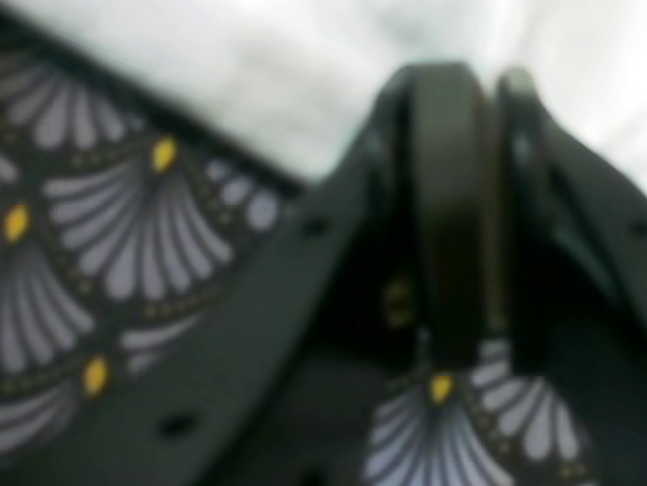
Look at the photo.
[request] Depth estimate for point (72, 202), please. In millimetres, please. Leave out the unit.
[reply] 141
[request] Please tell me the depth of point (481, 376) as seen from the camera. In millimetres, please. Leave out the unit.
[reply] 135
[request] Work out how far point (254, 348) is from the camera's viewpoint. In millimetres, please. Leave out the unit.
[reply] 70
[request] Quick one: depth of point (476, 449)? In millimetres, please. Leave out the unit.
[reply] 135
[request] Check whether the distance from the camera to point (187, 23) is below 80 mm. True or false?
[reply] false
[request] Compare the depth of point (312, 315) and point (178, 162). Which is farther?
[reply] point (178, 162)
